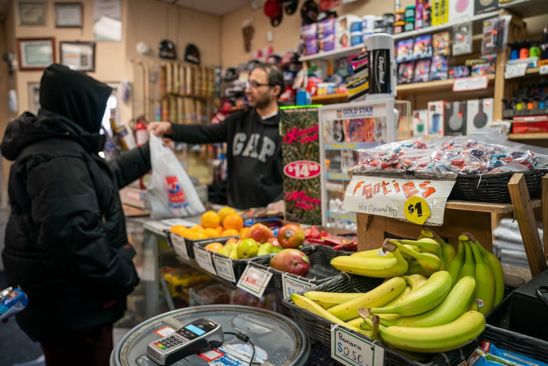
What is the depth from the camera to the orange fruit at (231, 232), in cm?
185.0
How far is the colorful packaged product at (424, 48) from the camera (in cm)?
322.9
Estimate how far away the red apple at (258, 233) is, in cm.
162.5
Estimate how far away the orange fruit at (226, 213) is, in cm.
202.5
